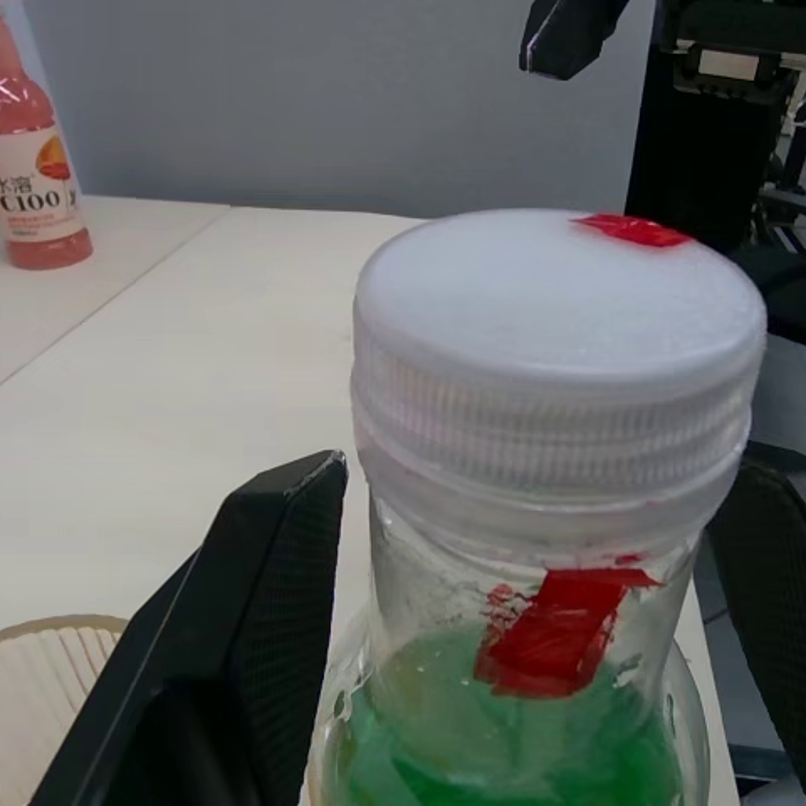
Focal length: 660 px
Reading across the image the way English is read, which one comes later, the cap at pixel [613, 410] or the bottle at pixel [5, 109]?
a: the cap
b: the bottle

a: the cap

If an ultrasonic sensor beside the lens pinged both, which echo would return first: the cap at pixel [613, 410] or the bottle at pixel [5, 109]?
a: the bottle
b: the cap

b: the cap

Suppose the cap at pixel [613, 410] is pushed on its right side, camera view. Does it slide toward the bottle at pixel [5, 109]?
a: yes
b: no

a: yes

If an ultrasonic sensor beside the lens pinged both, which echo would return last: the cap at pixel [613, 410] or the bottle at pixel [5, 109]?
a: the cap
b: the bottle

b: the bottle

